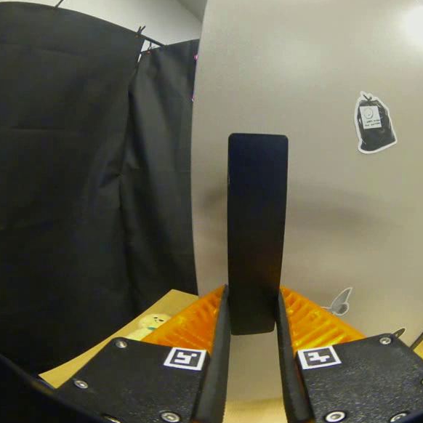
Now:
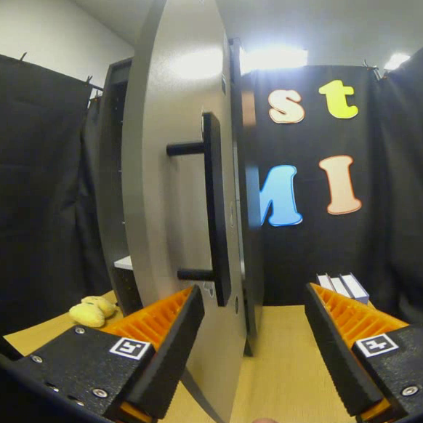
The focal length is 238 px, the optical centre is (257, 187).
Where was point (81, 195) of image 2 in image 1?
[128, 162]
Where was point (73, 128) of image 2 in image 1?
[121, 88]
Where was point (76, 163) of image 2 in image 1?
[124, 126]
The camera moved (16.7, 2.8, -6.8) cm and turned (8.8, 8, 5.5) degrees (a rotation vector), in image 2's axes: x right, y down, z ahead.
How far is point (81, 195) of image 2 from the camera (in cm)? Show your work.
Same point in image 1: (128, 162)
Lens distortion: too large to triangulate
Depth ≈ 103.8 cm
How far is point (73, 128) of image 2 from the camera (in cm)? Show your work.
Same point in image 1: (121, 88)
Lens distortion: too large to triangulate
Depth ≈ 105.6 cm
